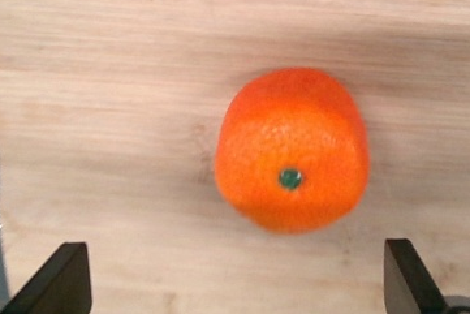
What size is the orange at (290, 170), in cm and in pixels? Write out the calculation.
Physical size ≈ 7.2 cm
Opposite edges: (290, 68), (290, 233)
Apparent size = 233 − 68 = 165 px
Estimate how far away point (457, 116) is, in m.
0.243
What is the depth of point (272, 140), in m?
0.198
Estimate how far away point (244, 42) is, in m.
0.238
